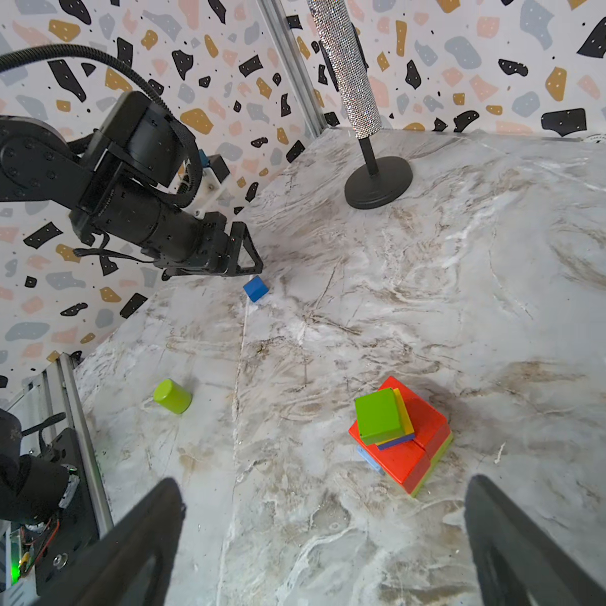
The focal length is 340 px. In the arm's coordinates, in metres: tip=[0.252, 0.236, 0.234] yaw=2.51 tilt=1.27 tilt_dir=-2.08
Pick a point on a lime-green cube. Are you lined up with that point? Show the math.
Lime-green cube: at (377, 415)
Going straight down, the gripper lands at: (441, 592)
Error right in the picture ≈ -0.009 m
Error up in the picture ≈ 0.084 m
Picture right, in the arm's axes = (cos(yaw), sin(yaw)) = (cos(2.51), sin(2.51)) = (-0.807, 0.590)
Picture up, in the arm's axes = (-sin(yaw), cos(yaw)) = (-0.590, -0.807)
Move = error right × picture right + error up × picture up = -0.009 × (-0.807, 0.590) + 0.084 × (-0.590, -0.807) = (-0.042, -0.073) m
Target = tip + move = (0.252, 0.236) + (-0.042, -0.073) = (0.210, 0.163) m
Length of the move = √((-0.042)² + (-0.073)²) = 0.084 m
Lined up (within 0.02 m)? 0.084 ≥ 0.02, so no
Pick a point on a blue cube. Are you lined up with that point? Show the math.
Blue cube: at (255, 288)
Going straight down, the gripper lands at: (441, 592)
Error right in the picture ≈ -0.188 m
Error up in the picture ≈ 0.345 m
Picture right, in the arm's axes = (cos(yaw), sin(yaw)) = (cos(2.51), sin(2.51)) = (-0.807, 0.590)
Picture up, in the arm's axes = (-sin(yaw), cos(yaw)) = (-0.590, -0.807)
Move = error right × picture right + error up × picture up = -0.188 × (-0.807, 0.590) + 0.345 × (-0.590, -0.807) = (-0.052, -0.389) m
Target = tip + move = (0.252, 0.236) + (-0.052, -0.389) = (0.200, -0.153) m
Length of the move = √((-0.052)² + (-0.389)²) = 0.392 m
Lined up (within 0.02 m)? 0.392 ≥ 0.02, so no
